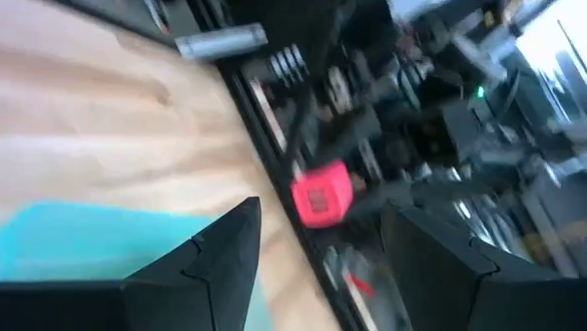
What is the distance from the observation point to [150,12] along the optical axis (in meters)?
0.47

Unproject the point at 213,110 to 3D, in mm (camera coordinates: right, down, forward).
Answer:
(-124, -85, 510)

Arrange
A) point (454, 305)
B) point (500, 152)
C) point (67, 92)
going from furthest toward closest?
1. point (500, 152)
2. point (67, 92)
3. point (454, 305)

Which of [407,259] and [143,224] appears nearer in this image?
[407,259]

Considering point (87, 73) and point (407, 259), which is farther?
point (87, 73)

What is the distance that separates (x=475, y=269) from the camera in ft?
0.21

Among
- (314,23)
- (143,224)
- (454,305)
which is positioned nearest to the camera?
(454,305)

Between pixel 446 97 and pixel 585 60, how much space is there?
3.25m

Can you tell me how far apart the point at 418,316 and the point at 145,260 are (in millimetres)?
248

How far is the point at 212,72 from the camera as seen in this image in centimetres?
57.0

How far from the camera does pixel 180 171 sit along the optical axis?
0.37 m

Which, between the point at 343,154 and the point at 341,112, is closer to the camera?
the point at 343,154

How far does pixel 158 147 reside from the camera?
13.89 inches

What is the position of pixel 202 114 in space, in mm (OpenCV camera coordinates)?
(-130, -73, 471)

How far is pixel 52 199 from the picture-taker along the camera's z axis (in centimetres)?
22.8

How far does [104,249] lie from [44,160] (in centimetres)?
7.7

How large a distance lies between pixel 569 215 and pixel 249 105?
4.55 metres

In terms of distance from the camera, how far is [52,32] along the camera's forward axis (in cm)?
29.2

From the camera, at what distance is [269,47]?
1.858ft

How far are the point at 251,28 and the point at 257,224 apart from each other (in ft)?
1.82

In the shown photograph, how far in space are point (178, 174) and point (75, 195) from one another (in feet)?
0.41

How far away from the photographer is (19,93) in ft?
0.79

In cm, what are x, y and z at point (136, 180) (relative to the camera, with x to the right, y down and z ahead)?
(-14.5, 1.3, 30.5)
